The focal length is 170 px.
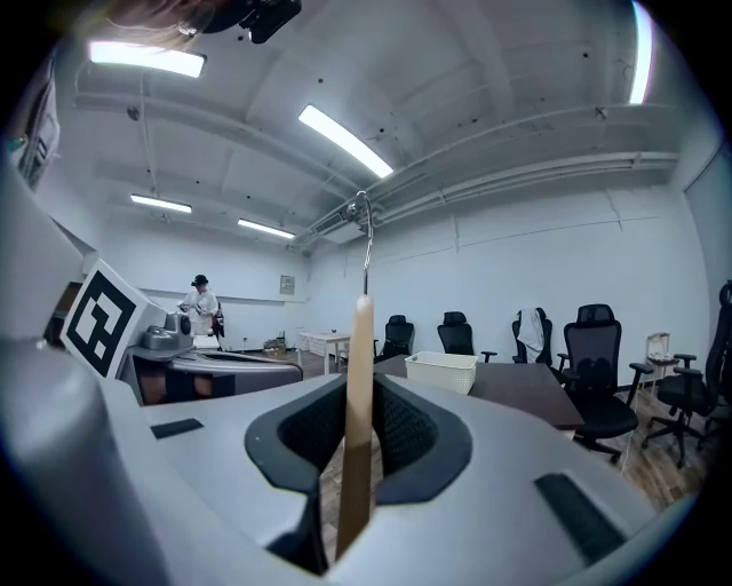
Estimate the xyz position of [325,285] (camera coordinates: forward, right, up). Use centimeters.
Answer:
(473.4, -111.6, 14.0)

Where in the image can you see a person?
(201,301)

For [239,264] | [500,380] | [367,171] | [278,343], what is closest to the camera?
[500,380]

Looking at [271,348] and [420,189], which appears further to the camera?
[271,348]

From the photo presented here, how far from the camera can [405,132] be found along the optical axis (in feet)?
6.512

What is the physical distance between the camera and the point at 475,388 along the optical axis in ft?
2.400

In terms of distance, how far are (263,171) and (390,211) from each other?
229.8 centimetres

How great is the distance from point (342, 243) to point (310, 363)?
291.5 centimetres

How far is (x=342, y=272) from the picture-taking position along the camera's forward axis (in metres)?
4.284

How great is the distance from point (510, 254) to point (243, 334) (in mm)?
5823

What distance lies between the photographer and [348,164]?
8.085 feet

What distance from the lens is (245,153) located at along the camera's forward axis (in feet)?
6.332

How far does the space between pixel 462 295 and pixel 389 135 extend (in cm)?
262.6

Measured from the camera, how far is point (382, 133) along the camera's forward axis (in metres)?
2.012

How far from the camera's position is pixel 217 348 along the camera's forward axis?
58.70 inches

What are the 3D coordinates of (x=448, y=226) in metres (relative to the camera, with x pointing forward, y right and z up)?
(2.588, 1.372, 1.062)

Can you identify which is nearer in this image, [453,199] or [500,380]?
[500,380]

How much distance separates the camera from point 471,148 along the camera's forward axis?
5.821 ft
